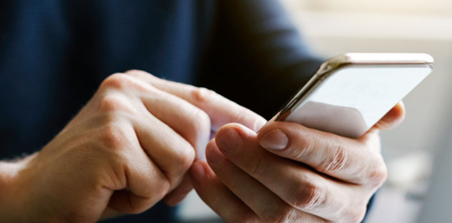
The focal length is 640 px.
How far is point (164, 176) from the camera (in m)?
0.407
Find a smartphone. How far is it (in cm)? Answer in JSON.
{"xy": [355, 91], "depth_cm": 34.8}
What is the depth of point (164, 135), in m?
0.397
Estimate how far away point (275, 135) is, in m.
0.361
